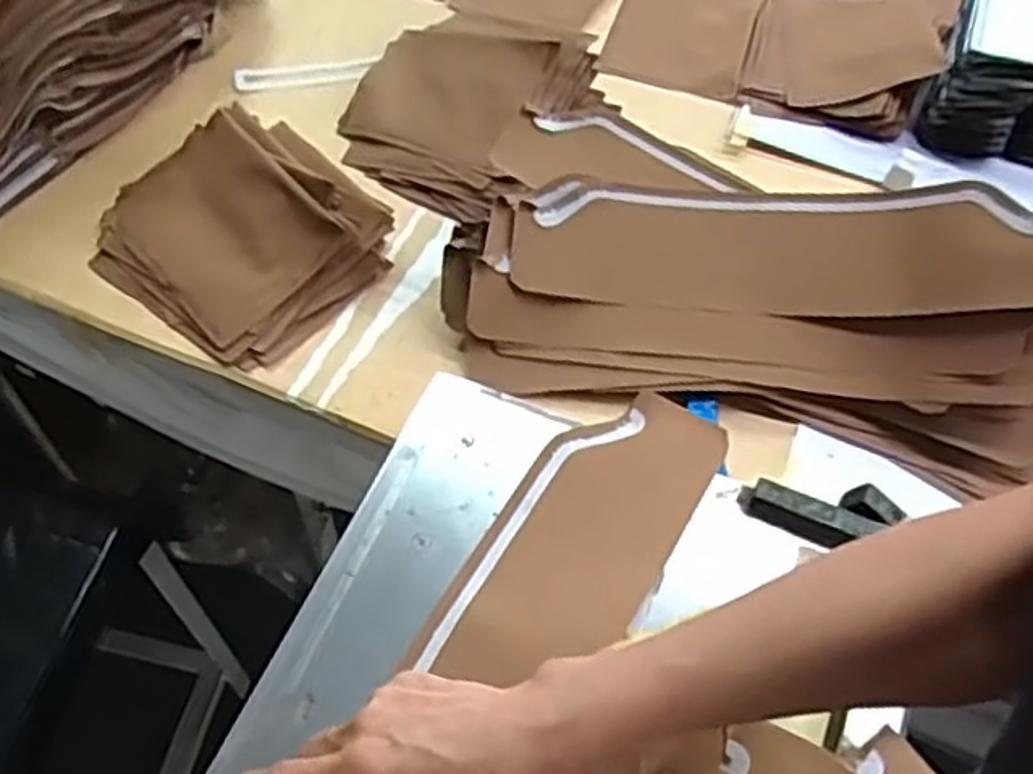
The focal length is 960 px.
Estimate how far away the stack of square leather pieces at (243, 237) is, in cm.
81.1
